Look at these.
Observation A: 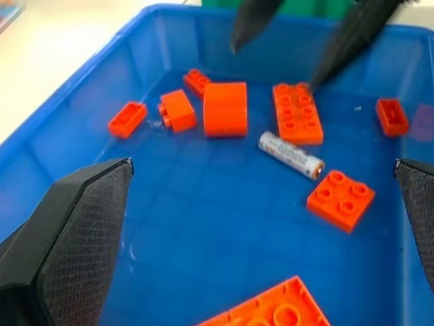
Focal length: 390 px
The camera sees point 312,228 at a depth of 22 centimeters.
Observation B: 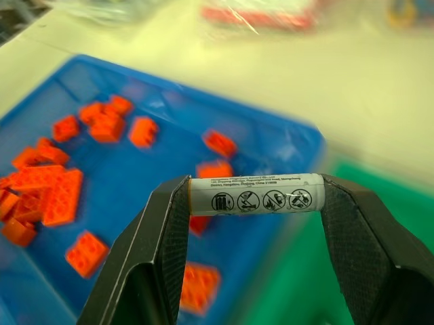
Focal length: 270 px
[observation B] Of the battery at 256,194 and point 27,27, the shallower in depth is the battery at 256,194.
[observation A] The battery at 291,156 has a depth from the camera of 25 centimeters.
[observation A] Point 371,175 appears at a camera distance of 24 centimeters.
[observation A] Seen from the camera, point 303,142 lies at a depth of 27 centimeters.
